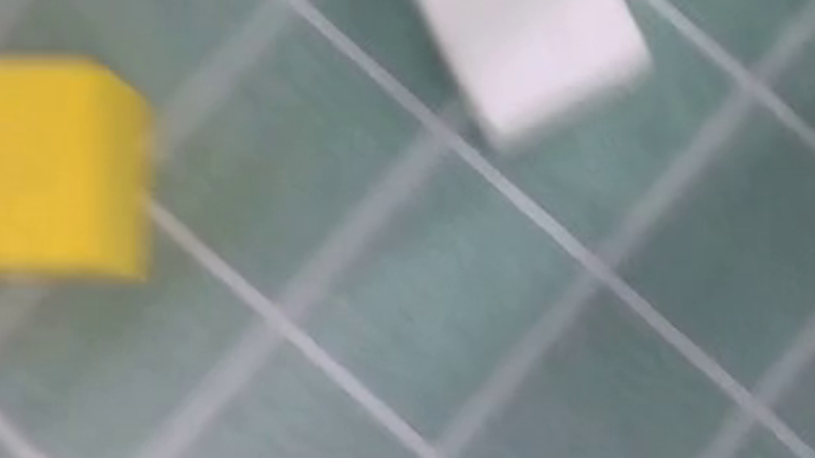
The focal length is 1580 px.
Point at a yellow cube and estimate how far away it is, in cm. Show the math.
Location: (16, 162)
Edge pixels: (14, 61), (14, 269)
Apparent size = 269 - 61 = 208 px
True size ≈ 3.7 cm
Distance from the camera = focal length · true size / apparent size = 1580 · 3.7 / 208 = 28.1 cm
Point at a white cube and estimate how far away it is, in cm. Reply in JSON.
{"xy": [532, 24], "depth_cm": 29.8}
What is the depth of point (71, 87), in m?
0.287
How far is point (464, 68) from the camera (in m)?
0.296
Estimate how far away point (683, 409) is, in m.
0.317
